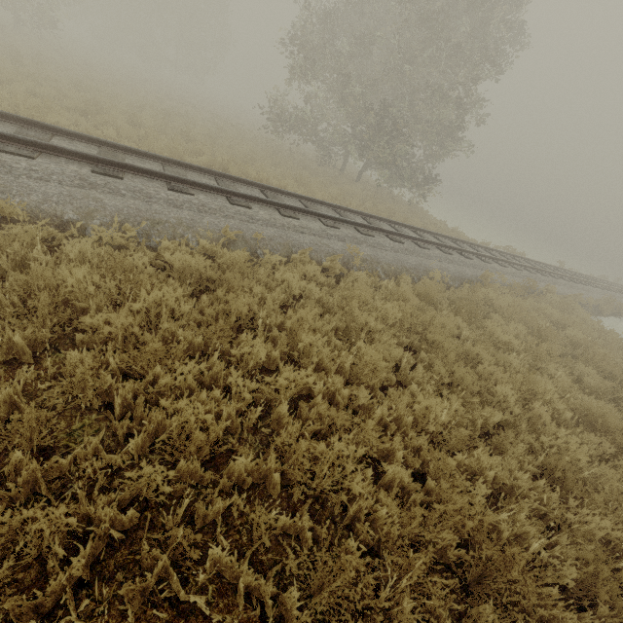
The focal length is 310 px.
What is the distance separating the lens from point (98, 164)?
6.43 metres

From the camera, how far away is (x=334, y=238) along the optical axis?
348 inches

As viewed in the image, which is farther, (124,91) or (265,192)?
(124,91)

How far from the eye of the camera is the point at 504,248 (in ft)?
70.2

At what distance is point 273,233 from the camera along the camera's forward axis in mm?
7477

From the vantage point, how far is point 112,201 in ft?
19.0

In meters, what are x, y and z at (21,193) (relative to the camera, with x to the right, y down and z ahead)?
(-4.55, -1.86, 4.90)

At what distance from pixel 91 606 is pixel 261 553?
3.88ft

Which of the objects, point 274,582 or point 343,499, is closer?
point 274,582

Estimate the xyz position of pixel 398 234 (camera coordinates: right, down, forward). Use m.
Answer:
(3.09, -2.75, 11.05)

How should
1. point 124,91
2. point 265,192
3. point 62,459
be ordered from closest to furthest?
point 62,459 < point 265,192 < point 124,91

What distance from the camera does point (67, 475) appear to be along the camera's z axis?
2.59m

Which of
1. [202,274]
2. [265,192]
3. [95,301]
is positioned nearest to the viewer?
[95,301]

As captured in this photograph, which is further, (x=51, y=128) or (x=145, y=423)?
(x=51, y=128)

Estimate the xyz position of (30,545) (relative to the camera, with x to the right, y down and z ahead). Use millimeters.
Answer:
(-1793, 1494, 1988)

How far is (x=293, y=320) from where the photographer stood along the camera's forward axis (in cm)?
469

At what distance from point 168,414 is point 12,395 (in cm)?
129

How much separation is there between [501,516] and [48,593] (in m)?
4.08

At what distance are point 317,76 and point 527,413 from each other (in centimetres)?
1916

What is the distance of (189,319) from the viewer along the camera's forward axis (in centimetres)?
432

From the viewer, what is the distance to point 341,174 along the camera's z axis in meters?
22.0

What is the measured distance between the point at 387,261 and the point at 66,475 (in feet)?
27.1
